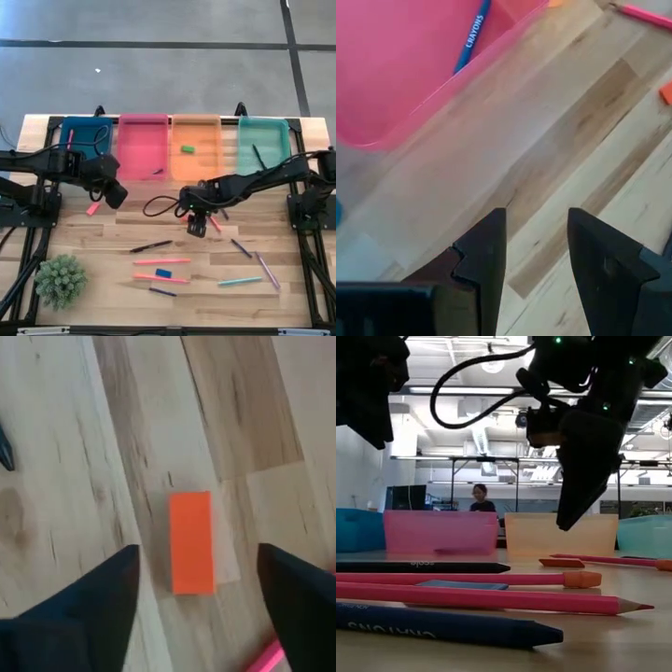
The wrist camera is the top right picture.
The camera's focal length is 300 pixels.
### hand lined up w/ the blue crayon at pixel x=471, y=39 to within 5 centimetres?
No

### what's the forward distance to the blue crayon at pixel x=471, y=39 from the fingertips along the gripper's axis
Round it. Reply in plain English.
Only counting the approach direction, the blue crayon at pixel x=471, y=39 is forward of the fingertip plane by 18 centimetres.

